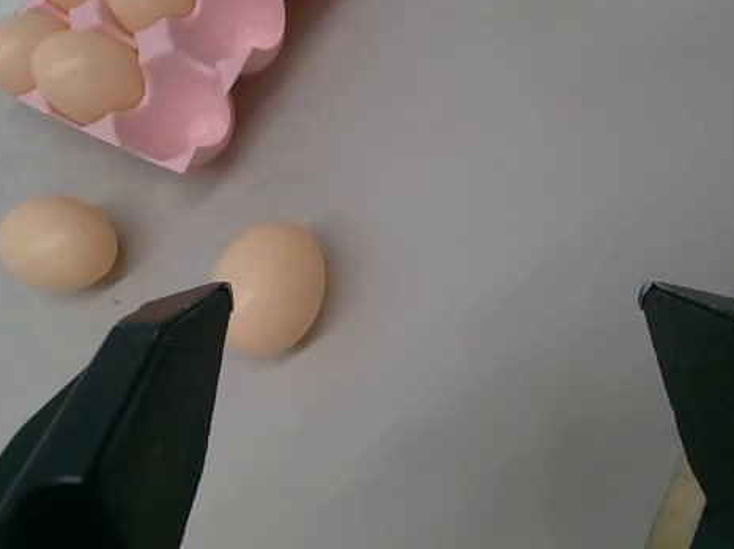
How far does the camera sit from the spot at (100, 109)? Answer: 265 mm or so.
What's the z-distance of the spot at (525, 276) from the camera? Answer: Approximately 218 mm.
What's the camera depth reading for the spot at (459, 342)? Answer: About 217 mm from the camera.
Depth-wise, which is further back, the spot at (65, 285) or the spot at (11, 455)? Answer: The spot at (65, 285) is further away.
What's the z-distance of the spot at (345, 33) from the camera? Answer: Roughly 279 mm from the viewpoint.
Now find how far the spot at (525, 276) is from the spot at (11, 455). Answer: They're about 181 mm apart.
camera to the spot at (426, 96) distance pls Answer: Roughly 255 mm.
